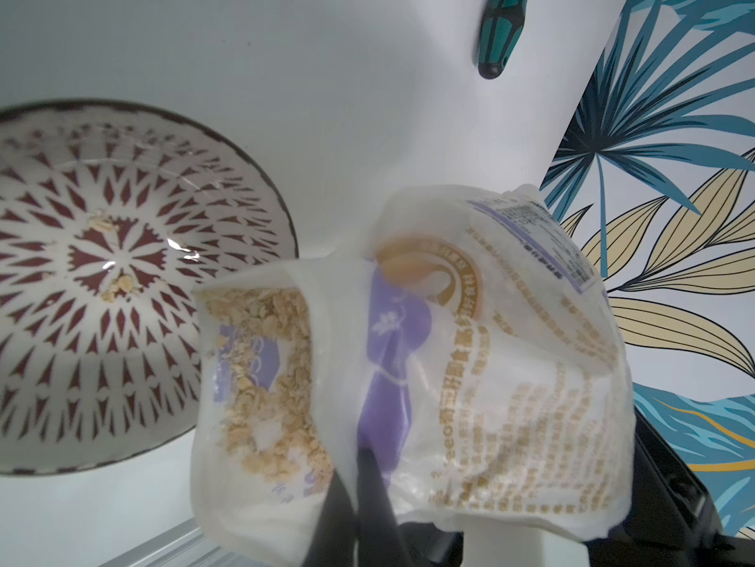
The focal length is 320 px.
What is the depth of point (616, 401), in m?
0.095
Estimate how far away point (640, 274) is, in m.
0.493
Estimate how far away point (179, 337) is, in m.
0.150
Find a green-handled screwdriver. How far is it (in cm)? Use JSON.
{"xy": [498, 44], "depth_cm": 24.6}
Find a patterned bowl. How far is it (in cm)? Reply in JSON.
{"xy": [76, 207], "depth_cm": 11.2}
